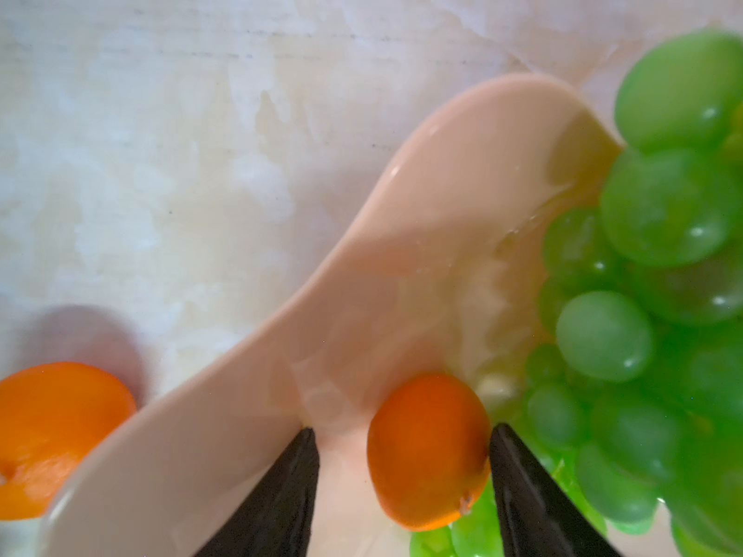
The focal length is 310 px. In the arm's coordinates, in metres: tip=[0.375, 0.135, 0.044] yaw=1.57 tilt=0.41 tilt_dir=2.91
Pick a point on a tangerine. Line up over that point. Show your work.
Tangerine: pixel (442, 494)
Spot straight below the gripper: (407, 447)
Gap right in the image ≈ 0.009 m
Gap up in the image ≈ -0.005 m
Image right, in the arm's axes = (cos(yaw), sin(yaw)) = (cos(1.57), sin(1.57)) = (0.001, 1.000)
Image up, in the arm's axes = (-sin(yaw), cos(yaw)) = (-1.000, 0.001)
Move = gap right × image right + gap up × image up = 0.009 × (0.001, 1.000) + (-0.005) × (-1.000, 0.001) = (0.005, 0.009) m
New position = tip + move = (0.375, 0.135) + (0.005, 0.009) = (0.380, 0.144) m
Distance to move = √(0.005² + 0.009²) = 0.010 m
Lined up before moving (within 0.02 m)? 0.010 < 0.02, so yes
